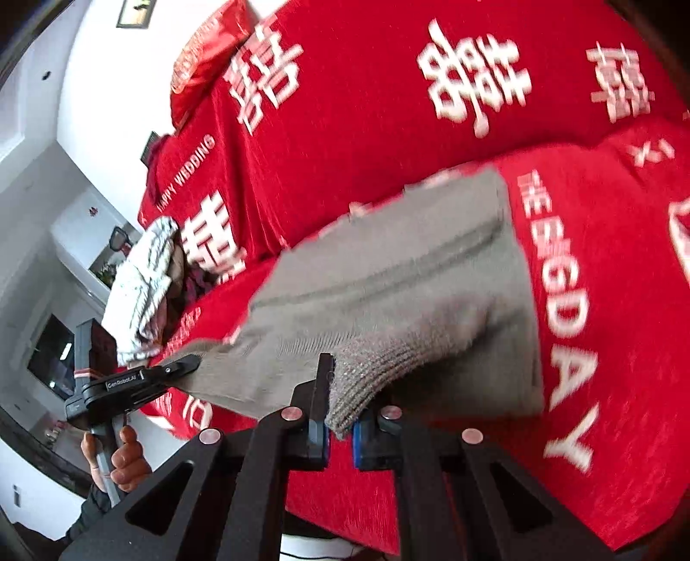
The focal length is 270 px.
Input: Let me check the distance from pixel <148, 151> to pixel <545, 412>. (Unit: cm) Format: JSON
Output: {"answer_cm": 160.9}
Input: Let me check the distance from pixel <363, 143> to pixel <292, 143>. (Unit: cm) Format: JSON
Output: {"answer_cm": 15.8}
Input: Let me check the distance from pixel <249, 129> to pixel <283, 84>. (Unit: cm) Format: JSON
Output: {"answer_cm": 14.9}
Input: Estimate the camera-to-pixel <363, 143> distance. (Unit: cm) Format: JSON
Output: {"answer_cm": 42.3}
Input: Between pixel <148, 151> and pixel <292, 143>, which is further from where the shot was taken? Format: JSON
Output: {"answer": "pixel <148, 151>"}
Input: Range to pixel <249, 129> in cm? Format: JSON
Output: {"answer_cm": 51.7}
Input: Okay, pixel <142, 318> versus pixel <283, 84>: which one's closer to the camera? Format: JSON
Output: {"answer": "pixel <283, 84>"}
